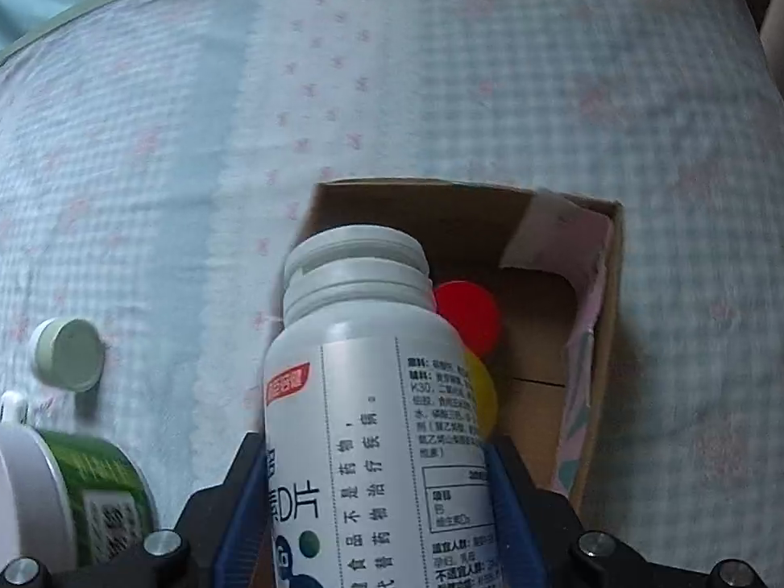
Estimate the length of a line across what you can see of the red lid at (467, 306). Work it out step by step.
Real span ≈ 4.6 cm
Opposite edges: (448, 283), (496, 343)
Apparent span = √((496 - 448)² + (343 - 283)²) = 77 px
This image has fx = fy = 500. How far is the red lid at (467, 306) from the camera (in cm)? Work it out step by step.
Depth = focal length · real span / apparent span = 500 · 4.6 / 77 = 29.9 cm
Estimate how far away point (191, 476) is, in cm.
37.6
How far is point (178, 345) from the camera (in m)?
0.400
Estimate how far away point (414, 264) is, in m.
0.122
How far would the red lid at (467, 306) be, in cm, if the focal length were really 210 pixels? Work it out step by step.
Depth = focal length · real span / apparent span = 210 · 4.6 / 77 = 12.5 cm
